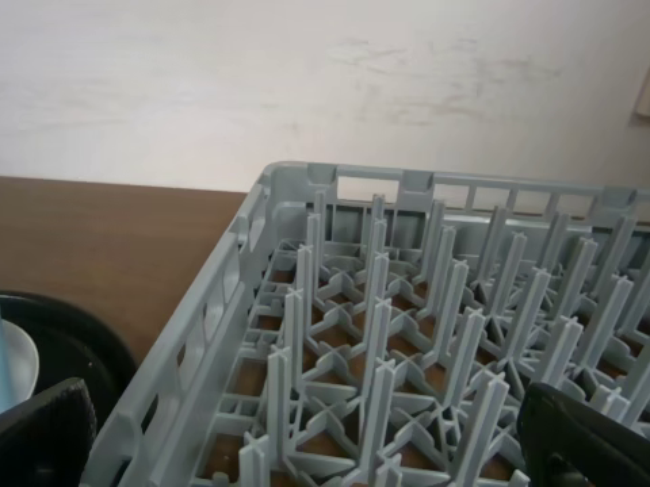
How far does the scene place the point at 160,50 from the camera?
54.3cm

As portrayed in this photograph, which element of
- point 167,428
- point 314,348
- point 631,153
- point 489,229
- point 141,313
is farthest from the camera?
point 631,153

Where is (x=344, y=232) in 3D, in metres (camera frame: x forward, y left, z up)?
(0.484, -0.021, 0.013)

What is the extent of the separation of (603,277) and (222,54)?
483 mm

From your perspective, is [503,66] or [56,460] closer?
[56,460]

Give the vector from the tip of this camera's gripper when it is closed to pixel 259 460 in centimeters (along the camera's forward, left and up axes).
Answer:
(13.8, 2.9, -8.1)

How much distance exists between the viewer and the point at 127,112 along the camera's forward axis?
583 mm

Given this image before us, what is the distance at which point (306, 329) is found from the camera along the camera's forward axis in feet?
1.130

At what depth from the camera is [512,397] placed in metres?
0.306

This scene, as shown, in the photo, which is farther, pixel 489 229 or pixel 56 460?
pixel 489 229

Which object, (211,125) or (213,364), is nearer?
(213,364)

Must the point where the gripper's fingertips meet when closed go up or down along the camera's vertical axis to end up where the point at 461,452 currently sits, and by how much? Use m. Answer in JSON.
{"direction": "down", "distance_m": 0.079}

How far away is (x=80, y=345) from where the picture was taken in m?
0.332

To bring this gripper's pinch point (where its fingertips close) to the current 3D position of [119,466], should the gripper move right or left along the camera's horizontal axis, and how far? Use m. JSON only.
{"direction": "left", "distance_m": 0.075}

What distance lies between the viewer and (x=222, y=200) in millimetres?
600

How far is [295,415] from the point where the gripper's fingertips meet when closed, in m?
0.199

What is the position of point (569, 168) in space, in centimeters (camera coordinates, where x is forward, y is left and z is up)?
(58.0, -31.3, 9.7)

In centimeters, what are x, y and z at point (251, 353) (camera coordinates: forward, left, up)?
(32.9, 5.6, -8.3)

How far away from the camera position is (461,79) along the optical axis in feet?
1.762

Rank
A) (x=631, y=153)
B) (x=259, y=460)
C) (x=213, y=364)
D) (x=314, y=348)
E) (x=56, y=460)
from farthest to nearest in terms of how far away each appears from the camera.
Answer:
(x=631, y=153) → (x=314, y=348) → (x=213, y=364) → (x=259, y=460) → (x=56, y=460)

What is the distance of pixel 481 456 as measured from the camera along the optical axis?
237 millimetres

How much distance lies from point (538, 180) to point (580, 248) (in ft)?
0.331

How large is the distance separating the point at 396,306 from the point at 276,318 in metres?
0.109

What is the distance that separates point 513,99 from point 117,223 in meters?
0.508

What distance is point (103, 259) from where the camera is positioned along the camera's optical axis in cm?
45.7

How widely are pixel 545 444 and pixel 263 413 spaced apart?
0.714 feet

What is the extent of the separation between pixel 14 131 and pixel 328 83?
460 mm
